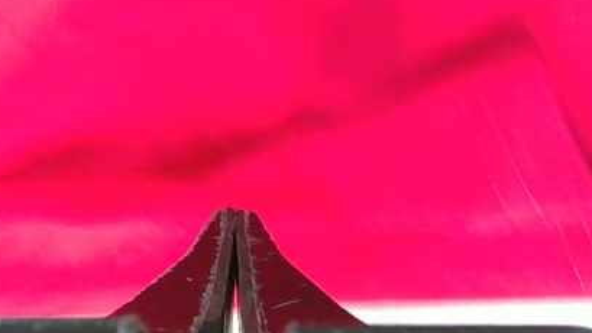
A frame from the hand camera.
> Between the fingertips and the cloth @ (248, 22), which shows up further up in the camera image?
the cloth @ (248, 22)
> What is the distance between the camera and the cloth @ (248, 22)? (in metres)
0.165
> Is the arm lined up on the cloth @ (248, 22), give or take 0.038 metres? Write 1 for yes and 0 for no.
1
